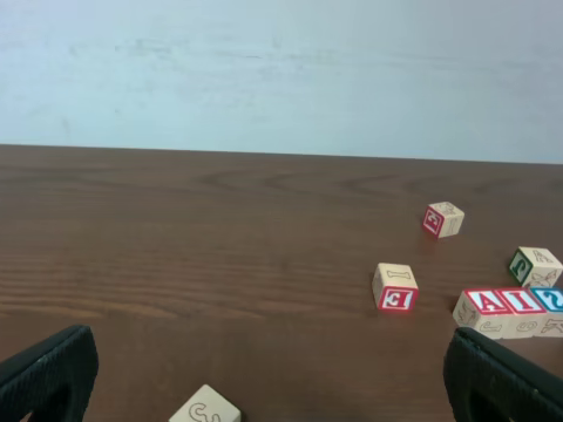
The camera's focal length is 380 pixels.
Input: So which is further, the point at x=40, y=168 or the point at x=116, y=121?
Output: The point at x=116, y=121.
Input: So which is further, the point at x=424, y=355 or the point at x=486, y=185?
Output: The point at x=486, y=185.
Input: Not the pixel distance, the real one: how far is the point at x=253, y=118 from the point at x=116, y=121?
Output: Roughly 8.8in.
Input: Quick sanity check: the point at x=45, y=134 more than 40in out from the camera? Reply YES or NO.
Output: NO.
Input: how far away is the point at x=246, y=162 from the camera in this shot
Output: Roughly 23.0in.
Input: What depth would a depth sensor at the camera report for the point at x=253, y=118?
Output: Roughly 24.6in.
